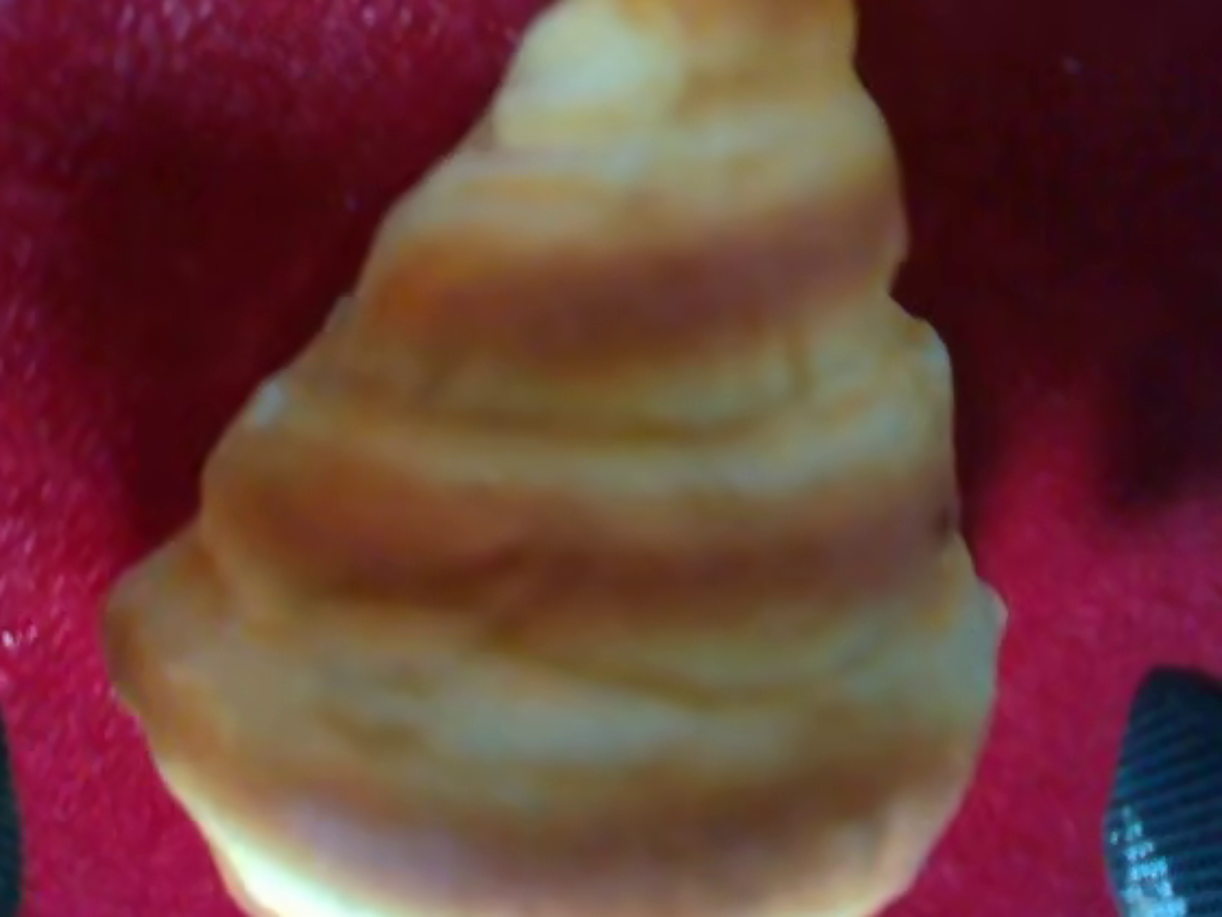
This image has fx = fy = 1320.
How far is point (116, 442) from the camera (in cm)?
14.0
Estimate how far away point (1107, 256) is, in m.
0.136
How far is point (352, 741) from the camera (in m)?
0.105
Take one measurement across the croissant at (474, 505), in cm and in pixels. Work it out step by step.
Physical size ≈ 8.0 cm
Opposite edges: (107, 604), (950, 379)
Apparent size = √((950 - 107)² + (604 - 379)²) = 873 px
